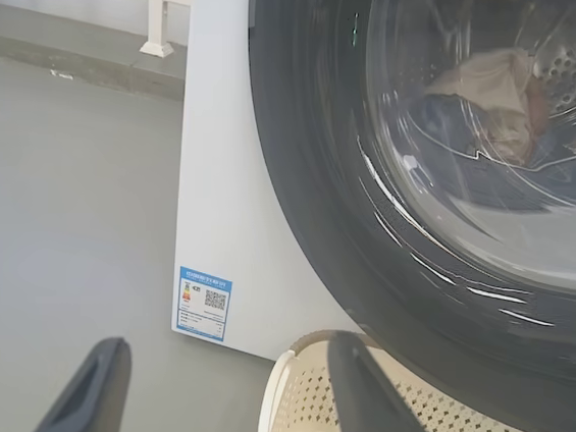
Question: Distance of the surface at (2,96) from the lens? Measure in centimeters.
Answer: 110.1 cm

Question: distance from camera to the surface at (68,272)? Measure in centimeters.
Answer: 70.1 cm

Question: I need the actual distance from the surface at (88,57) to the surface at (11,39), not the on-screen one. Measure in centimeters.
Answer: 19.0 cm

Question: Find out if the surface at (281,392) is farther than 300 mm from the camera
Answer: yep

